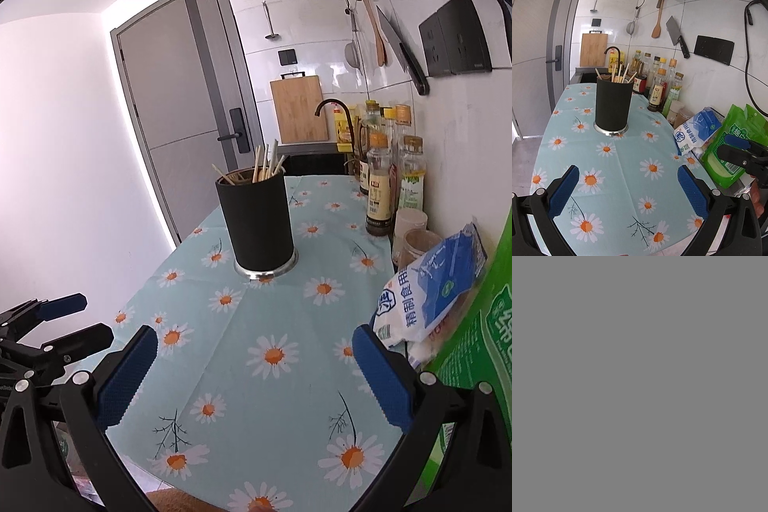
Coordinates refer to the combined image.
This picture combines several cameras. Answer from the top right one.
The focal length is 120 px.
Is the black cup at (613, 105)'s width bigger than 50 mm? Answer yes or no.
Answer: yes
For this image, determine the depth of the green bag at (715, 165). Answer in a sentence.
Answer: The green bag at (715, 165) lies at roughly 283 mm from the camera.
Which is at a greater distance from the camera, the black cup at (613, 105) or the daisy tablecloth at (620, 170)? Answer in a sentence.
Answer: Of the black cup at (613, 105) and the daisy tablecloth at (620, 170), the more remote from the camera is the black cup.
